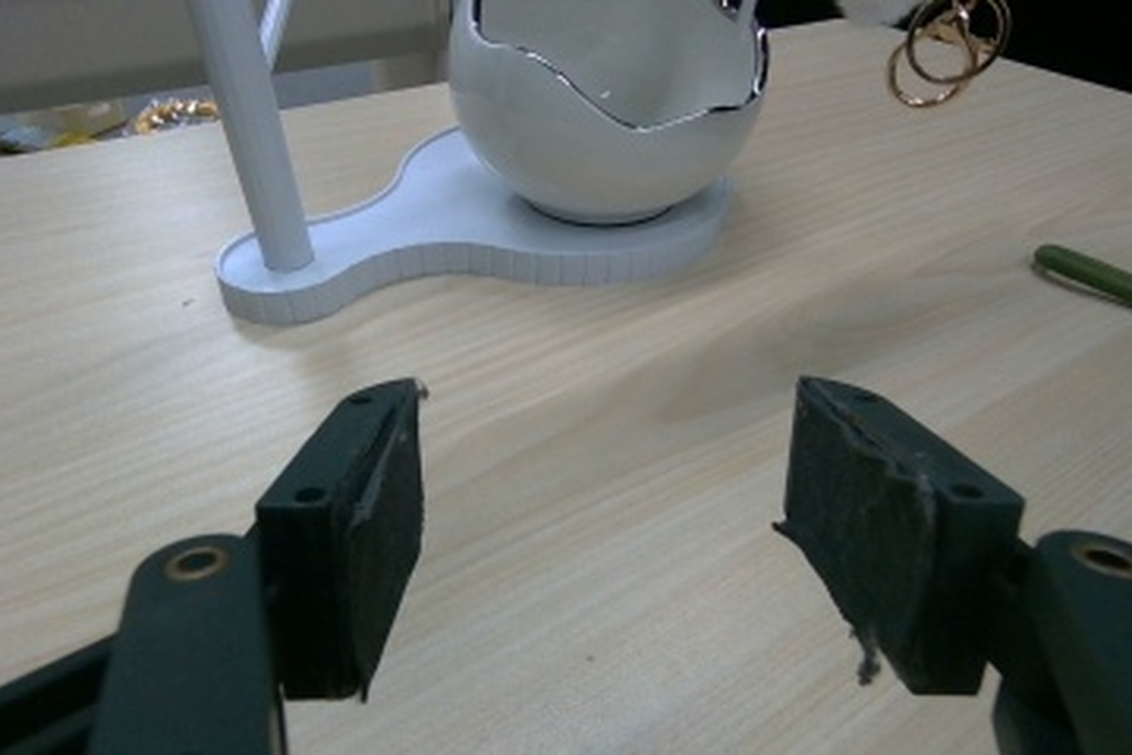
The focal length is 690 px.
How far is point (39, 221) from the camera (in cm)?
32.8
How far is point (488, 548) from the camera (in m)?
0.19
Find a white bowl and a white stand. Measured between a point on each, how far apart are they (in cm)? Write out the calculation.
White bowl: pixel (583, 117), depth ≈ 24.8 cm
White stand: pixel (444, 224), depth ≈ 30.4 cm
Difference across the image ≈ 6.5 cm
Depth difference = 30.4 - 24.8 = 5.6 cm
Total distance = √(difference across the image² + depth difference²) = √(6.5² + 5.6²) = 8.6 cm
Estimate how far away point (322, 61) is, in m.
1.52
